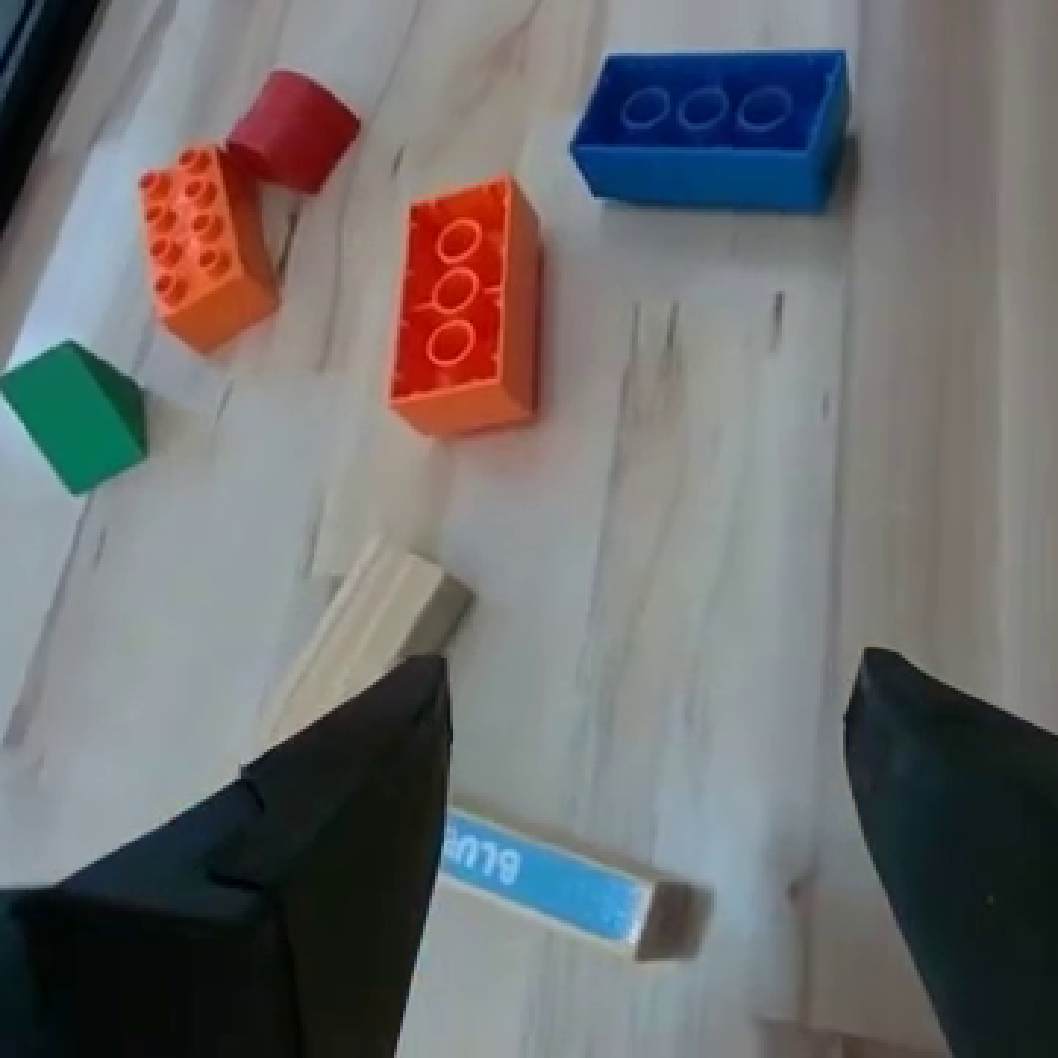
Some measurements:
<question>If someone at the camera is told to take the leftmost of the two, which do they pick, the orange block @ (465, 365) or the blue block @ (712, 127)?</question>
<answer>the orange block</answer>
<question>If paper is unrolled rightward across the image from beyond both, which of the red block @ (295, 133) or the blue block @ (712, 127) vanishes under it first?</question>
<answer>the red block</answer>
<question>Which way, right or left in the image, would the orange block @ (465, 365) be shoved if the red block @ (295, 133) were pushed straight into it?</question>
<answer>right</answer>
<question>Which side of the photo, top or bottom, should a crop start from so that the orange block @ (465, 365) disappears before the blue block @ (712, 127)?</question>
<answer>bottom</answer>
